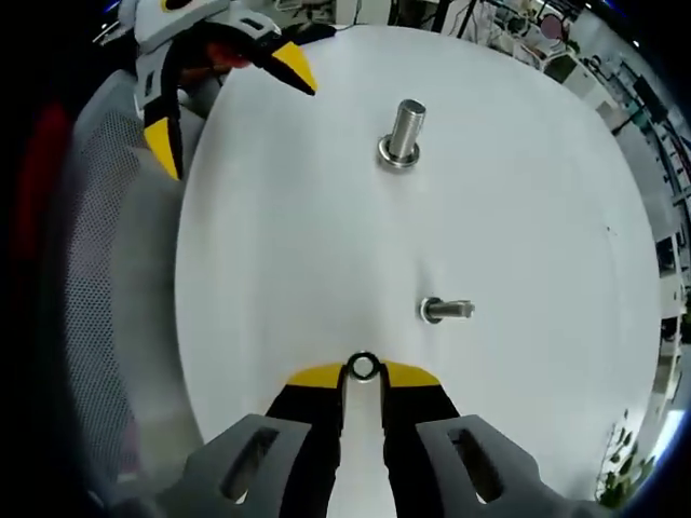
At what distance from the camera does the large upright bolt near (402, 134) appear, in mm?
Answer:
Roughly 145 millimetres.
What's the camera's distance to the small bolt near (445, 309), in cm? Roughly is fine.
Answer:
Roughly 13 centimetres.
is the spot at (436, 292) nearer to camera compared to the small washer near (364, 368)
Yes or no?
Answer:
No.
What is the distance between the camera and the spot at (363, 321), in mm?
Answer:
Roughly 162 millimetres.
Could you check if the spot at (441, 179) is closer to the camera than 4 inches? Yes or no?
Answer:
No.
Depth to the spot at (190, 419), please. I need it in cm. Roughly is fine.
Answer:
Roughly 14 centimetres.
